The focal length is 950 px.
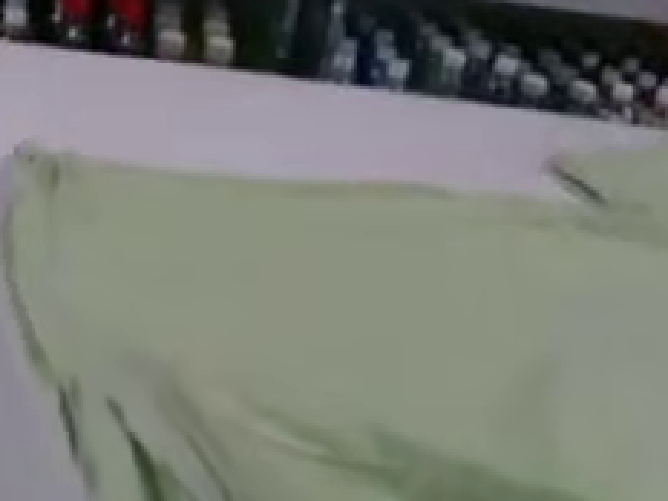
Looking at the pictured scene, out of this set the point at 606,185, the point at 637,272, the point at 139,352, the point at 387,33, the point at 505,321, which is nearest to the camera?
the point at 139,352

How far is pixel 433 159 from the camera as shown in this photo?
0.59 meters

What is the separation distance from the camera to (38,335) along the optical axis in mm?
353

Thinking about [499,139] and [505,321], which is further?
[499,139]

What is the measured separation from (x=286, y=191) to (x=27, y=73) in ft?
0.62

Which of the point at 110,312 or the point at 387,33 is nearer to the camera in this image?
the point at 110,312

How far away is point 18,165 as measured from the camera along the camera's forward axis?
45.6 cm

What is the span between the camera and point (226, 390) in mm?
353

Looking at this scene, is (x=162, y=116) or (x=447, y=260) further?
(x=162, y=116)

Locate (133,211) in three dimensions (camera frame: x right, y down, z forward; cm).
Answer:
(-9.6, -1.9, 44.9)

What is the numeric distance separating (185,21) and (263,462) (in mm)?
1207

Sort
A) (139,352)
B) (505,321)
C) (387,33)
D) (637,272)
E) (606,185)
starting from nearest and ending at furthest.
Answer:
(139,352) < (505,321) < (637,272) < (606,185) < (387,33)

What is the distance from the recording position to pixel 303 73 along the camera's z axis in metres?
1.31

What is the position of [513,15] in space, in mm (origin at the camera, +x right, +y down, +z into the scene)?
(288, -385, 1685)

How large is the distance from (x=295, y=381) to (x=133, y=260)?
98 mm

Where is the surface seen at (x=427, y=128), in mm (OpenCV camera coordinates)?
(56, -77, 633)

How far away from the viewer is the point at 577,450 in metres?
0.38

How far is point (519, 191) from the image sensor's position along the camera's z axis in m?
0.58

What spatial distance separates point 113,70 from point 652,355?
0.35 meters

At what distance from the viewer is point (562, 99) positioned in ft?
5.05

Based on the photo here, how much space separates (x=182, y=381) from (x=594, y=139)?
0.42m

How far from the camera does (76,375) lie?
33.8 centimetres

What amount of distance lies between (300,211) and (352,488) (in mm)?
186
